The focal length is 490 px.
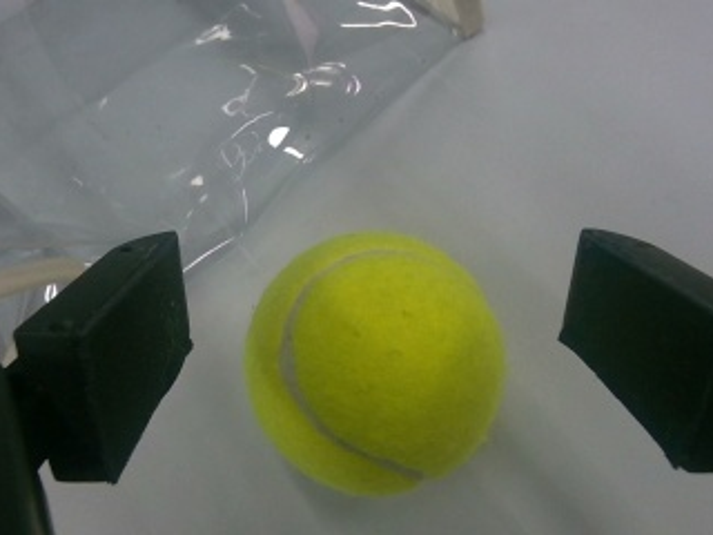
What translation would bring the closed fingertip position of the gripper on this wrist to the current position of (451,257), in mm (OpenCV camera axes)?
(28, -10, 60)

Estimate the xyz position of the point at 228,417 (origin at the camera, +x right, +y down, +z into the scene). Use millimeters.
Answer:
(-43, 51, 162)

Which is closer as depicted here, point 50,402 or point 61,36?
point 50,402

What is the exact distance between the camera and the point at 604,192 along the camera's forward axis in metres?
0.174

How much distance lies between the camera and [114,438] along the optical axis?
0.235 feet

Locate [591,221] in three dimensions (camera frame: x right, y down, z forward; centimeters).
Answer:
(8.2, -1.6, 17.1)

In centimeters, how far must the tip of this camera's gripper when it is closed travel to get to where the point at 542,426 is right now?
7.5

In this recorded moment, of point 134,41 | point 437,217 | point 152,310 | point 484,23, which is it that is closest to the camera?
point 152,310

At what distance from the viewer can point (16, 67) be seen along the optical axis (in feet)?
0.817

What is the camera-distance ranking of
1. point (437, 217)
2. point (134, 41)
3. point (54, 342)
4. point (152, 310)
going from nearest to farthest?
point (54, 342) → point (152, 310) → point (437, 217) → point (134, 41)

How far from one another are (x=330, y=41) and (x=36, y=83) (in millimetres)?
154

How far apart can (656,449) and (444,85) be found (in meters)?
0.150

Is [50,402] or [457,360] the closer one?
[50,402]

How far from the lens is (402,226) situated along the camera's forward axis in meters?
0.180

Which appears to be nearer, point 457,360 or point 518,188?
point 457,360

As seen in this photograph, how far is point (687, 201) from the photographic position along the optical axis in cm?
16.8

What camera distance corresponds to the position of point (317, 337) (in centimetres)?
10.3

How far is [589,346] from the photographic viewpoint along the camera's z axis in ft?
0.312

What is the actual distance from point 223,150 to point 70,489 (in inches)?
5.43

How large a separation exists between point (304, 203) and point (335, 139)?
31 millimetres

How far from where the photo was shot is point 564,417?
0.148 m

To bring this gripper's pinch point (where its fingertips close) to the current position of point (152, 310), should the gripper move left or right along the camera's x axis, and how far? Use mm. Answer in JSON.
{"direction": "left", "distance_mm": 41}

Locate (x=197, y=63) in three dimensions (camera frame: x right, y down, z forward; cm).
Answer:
(-7.5, -9.6, 22.6)

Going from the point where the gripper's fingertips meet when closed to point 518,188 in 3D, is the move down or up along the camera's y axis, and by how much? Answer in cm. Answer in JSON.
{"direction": "up", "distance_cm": 3.6}

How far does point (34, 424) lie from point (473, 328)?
83 mm

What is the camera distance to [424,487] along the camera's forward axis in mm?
146

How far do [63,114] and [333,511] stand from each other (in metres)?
0.216
